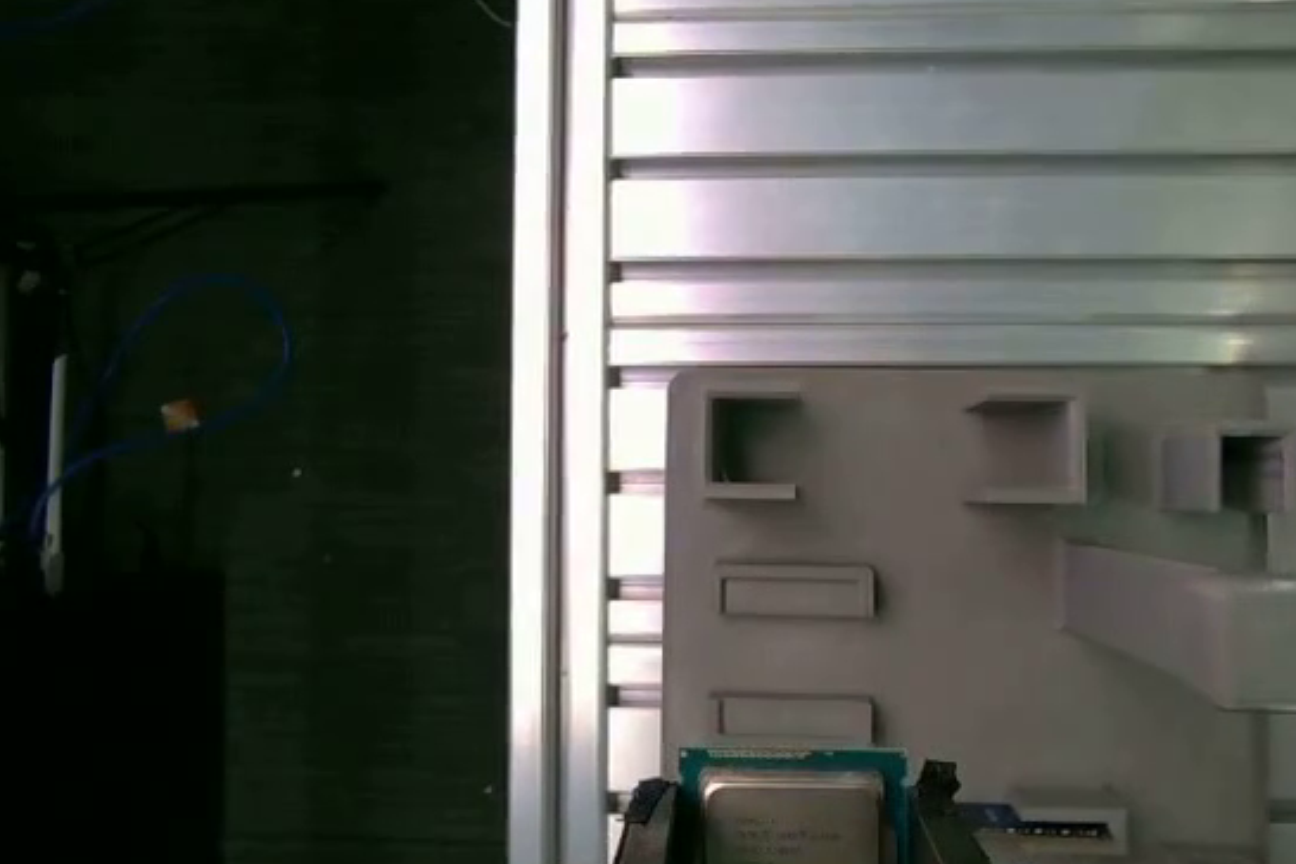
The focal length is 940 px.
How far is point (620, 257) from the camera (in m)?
0.361
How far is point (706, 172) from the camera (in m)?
0.362
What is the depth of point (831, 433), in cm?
34.7
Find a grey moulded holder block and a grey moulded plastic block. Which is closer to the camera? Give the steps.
Grey moulded holder block: pixel (1031, 428), depth ≈ 34.0 cm
Grey moulded plastic block: pixel (1247, 639), depth ≈ 20.1 cm
Compare the depths: 20.1 < 34.0
Closer to the camera: grey moulded plastic block
